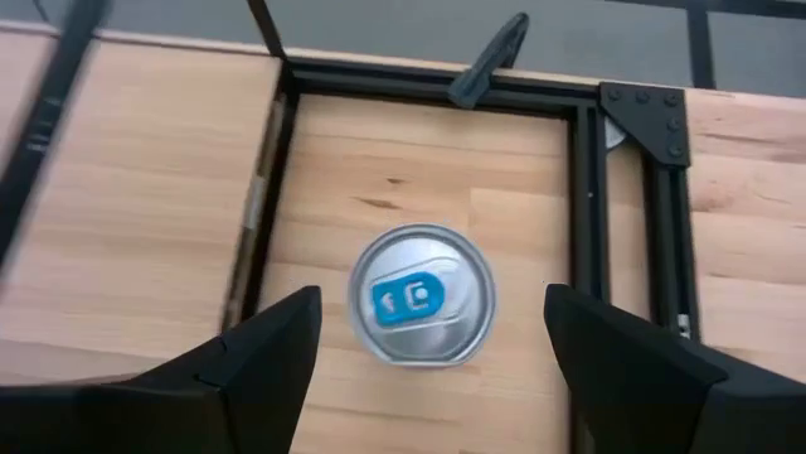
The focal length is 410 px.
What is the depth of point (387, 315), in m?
0.14
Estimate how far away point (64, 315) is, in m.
0.23
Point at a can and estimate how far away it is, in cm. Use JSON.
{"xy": [421, 290], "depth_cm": 14.5}
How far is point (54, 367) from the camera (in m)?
0.22
